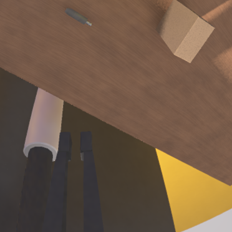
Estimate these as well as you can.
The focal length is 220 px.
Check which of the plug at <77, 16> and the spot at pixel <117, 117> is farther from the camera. the spot at pixel <117, 117>
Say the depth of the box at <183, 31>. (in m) approx. 0.268 meters
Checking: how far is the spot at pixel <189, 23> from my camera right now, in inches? approx. 10.2 inches
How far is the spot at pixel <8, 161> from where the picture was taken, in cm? approx. 61.9 centimeters
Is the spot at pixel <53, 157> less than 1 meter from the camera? yes
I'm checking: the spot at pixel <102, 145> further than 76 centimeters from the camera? yes
